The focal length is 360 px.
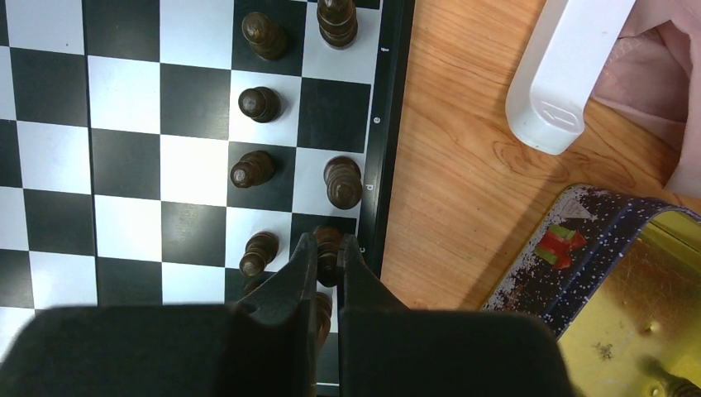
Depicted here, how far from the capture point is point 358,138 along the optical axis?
0.165 m

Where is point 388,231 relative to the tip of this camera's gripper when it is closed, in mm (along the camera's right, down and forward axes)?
(29, 0, 44)

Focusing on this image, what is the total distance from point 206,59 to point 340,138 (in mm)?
69

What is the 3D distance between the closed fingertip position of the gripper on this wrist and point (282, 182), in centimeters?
4.1

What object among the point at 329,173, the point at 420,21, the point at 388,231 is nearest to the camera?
the point at 329,173

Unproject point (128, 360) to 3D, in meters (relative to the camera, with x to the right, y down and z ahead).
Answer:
(-0.019, 0.014, 0.030)

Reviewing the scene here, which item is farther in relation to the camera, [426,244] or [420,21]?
[426,244]

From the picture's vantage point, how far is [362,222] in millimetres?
174

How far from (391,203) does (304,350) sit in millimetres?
134

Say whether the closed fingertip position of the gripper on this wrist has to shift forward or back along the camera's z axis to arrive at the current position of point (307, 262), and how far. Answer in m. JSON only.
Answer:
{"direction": "back", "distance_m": 0.042}

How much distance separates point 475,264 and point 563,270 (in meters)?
0.047

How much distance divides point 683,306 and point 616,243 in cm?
11.0

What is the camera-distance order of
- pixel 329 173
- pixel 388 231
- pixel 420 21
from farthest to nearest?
pixel 388 231 > pixel 420 21 > pixel 329 173

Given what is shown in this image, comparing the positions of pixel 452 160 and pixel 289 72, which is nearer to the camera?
pixel 289 72

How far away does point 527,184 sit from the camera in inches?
7.47

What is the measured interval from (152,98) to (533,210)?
200mm

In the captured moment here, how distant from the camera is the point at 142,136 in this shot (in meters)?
0.163

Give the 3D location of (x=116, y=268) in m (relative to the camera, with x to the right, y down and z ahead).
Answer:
(-0.115, 0.036, 0.176)

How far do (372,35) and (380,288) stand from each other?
0.382ft

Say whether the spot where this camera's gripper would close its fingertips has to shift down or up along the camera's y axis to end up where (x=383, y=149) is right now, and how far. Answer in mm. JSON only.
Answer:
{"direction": "up", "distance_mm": 42}

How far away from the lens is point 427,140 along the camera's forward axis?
0.184m

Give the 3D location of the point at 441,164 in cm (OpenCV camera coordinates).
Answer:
(5.0, -1.7, 18.6)

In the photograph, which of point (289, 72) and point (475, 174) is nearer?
point (289, 72)

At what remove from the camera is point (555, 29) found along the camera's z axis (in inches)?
6.05

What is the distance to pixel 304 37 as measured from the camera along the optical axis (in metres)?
0.156

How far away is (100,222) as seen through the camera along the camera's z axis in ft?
0.561

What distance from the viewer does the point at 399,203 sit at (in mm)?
190
